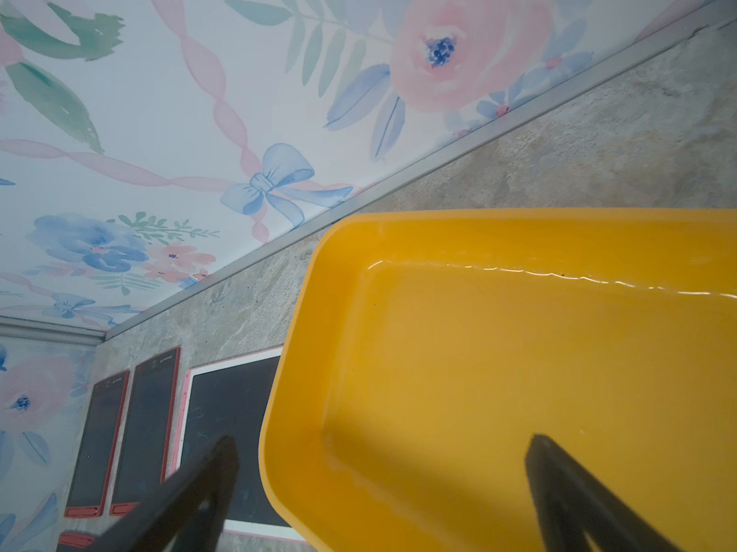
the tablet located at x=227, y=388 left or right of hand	Left
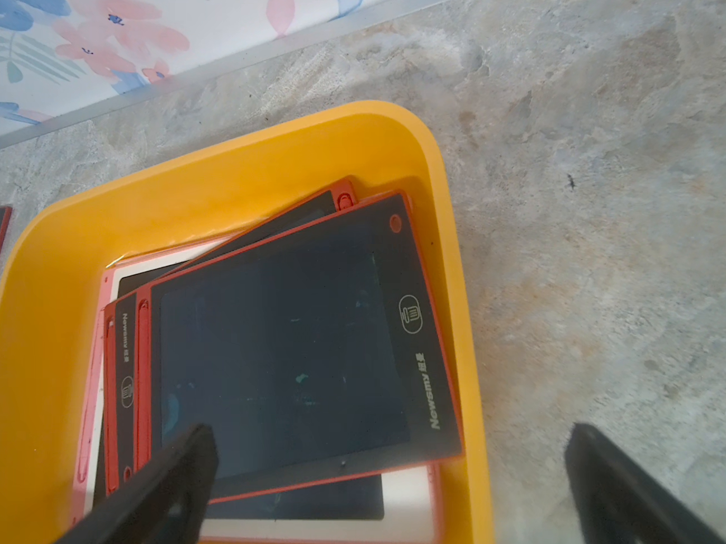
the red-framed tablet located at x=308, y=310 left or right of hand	Left
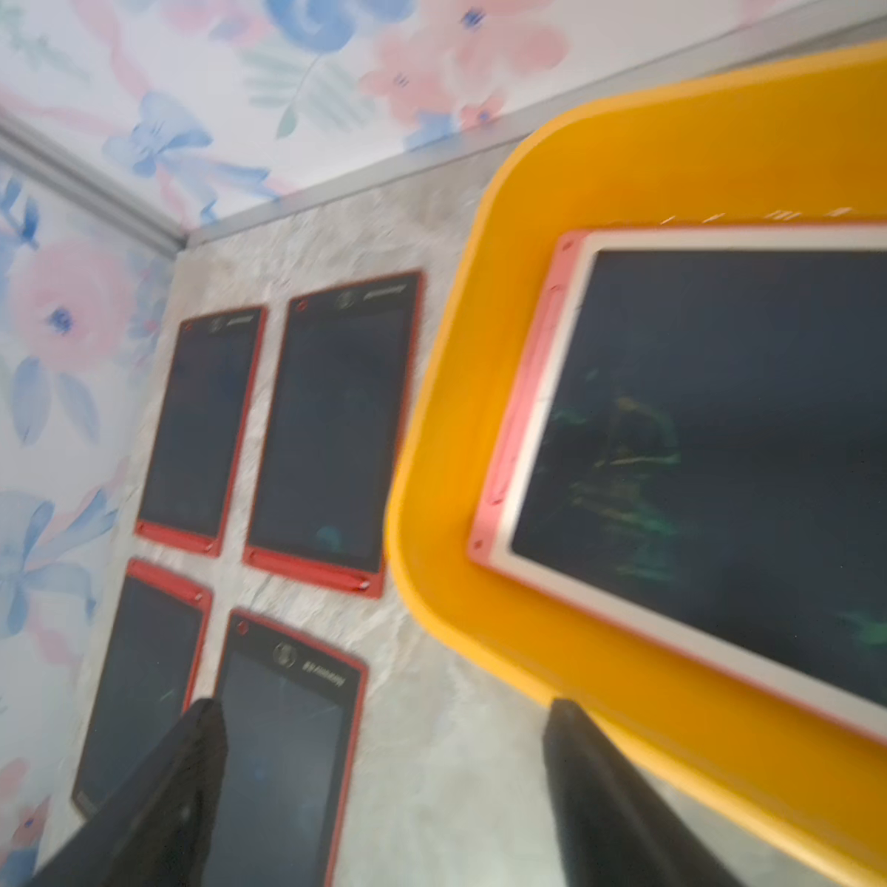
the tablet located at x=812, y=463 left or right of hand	Right
